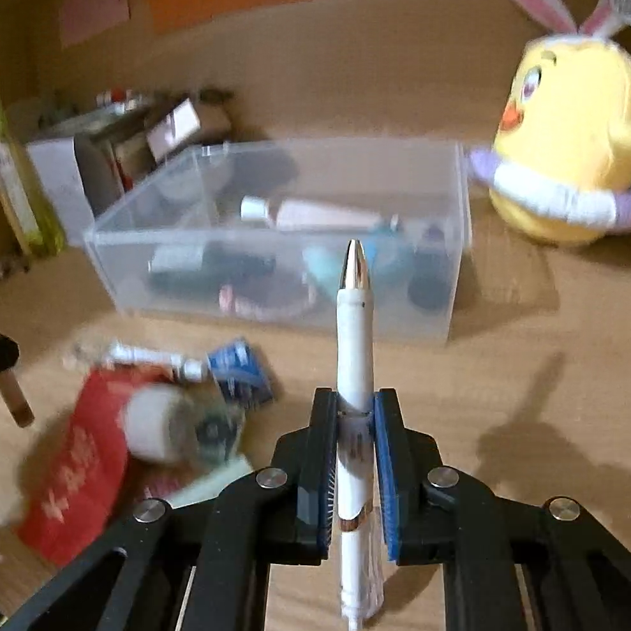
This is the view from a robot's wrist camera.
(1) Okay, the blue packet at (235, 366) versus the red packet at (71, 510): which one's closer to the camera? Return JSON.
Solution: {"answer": "red packet"}
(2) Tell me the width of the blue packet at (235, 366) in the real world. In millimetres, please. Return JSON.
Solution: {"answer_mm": 29}
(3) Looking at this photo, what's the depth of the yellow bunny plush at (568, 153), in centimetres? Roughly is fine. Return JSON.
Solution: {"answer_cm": 23}
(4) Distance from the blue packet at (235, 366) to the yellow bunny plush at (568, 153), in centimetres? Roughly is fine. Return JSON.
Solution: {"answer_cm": 26}
